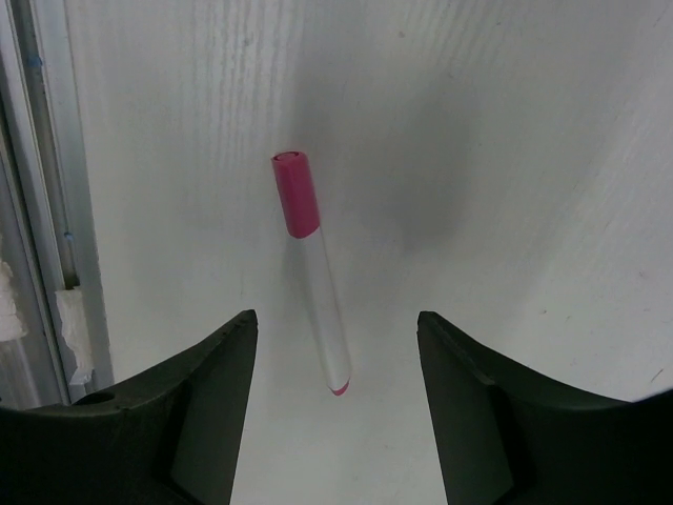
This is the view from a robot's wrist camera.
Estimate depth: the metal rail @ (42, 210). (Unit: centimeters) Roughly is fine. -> Approx. 17 centimeters
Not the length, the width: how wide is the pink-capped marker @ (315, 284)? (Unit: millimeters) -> Approx. 15 millimeters
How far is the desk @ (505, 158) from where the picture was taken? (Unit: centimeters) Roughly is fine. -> Approx. 15 centimeters
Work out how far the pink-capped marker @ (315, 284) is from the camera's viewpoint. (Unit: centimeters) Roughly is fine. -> Approx. 18 centimeters
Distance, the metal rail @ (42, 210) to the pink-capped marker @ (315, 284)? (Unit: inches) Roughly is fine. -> Approx. 5 inches
